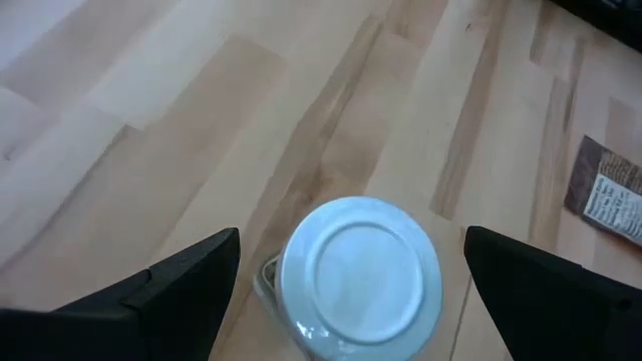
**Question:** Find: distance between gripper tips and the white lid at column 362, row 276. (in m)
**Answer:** approx 0.027m

